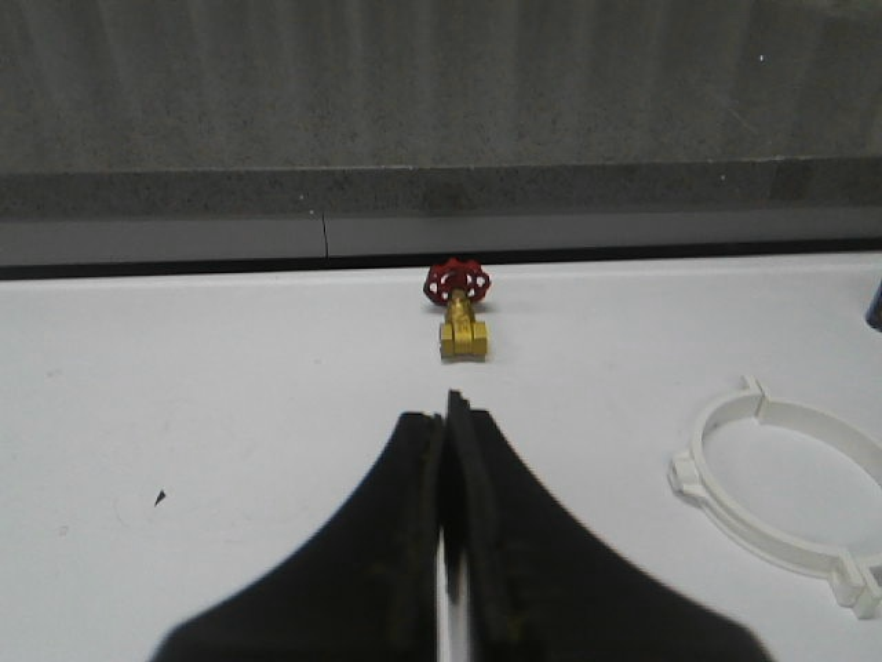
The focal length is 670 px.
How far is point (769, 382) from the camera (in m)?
0.465
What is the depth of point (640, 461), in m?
0.418
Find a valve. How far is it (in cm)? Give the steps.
Location: (458, 283)
Edge pixels: (456, 259), (456, 355)
Size in the image = 355 - 259 = 96 px
True size ~ 7.3 cm
Depth = focal length * true size / size in the image = 670 * 7.3 / 96 = 50.9 cm
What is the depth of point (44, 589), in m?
0.350
